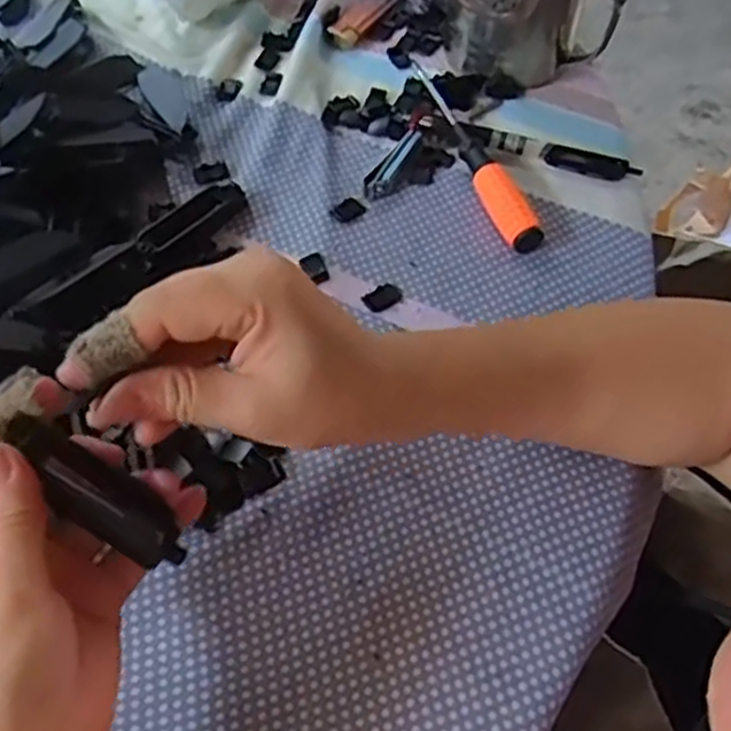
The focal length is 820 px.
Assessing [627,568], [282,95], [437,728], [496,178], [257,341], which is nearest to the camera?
[257,341]

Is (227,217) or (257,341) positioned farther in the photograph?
(227,217)

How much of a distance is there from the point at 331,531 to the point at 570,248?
216 millimetres

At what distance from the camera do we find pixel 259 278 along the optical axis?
273 millimetres

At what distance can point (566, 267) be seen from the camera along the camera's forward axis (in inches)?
18.07

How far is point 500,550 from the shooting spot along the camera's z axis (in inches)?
14.50

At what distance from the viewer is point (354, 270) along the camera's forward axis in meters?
0.45

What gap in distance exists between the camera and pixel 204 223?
45.6cm

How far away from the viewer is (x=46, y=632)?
0.859ft

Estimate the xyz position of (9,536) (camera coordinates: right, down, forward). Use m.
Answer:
(-0.114, 0.054, 0.267)

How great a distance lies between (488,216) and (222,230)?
6.05 inches

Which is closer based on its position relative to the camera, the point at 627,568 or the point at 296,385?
the point at 296,385

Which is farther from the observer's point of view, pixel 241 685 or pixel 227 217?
pixel 227 217

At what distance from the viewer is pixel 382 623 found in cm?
35.2

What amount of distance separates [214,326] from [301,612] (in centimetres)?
14.6

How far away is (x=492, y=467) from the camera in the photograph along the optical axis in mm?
390

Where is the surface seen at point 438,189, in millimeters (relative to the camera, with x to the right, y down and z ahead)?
(44, -107, 491)

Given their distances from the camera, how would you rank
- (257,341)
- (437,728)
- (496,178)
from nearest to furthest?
(257,341) → (437,728) → (496,178)

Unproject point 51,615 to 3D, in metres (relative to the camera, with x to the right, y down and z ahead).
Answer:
(-0.100, 0.079, 0.264)

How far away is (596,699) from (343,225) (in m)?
0.34

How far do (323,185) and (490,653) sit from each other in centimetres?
27.9

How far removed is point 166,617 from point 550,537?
17.0cm

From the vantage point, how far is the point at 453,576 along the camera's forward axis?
0.36 meters
